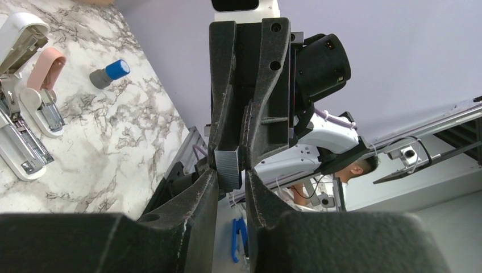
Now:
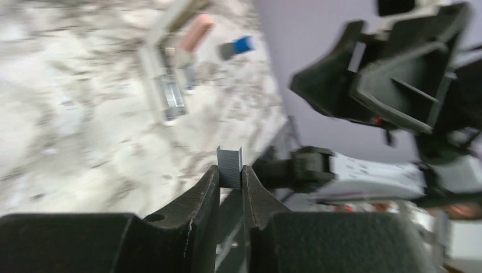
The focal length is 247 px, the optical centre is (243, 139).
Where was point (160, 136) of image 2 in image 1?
[24, 193]
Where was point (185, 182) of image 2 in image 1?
hidden
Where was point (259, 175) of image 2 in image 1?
[168, 196]
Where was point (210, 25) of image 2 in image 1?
[60, 59]
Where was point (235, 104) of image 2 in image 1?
[124, 132]
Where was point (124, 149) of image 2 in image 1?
out of view
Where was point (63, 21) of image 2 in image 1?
out of view
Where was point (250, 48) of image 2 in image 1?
[125, 71]
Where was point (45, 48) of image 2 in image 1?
out of view
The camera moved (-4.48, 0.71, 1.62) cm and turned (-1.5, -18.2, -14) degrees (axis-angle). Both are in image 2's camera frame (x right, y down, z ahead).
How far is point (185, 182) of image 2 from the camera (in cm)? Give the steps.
Same point in image 1: hidden, so can't triangulate
Depth by eye ≈ 33.9 cm
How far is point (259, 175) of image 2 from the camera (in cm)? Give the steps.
Same point in image 1: (168, 196)
Lens distortion: small
Corrected for the turn = (168, 196) rotated by (1.5, 18.2, 14) degrees = (238, 177)
Shift in x = 238 - 259 = -21 px
Pixels from centre = 238 - 243 = -5 px
Depth = (focal length · move right - pixels from centre · move ahead) / shift = (247 · (-4.48) - (-5) · 1.62) / (-21) = (-1106.56 - (-8.1)) / (-21) = -1098.46 / (-21) = 52.3 cm
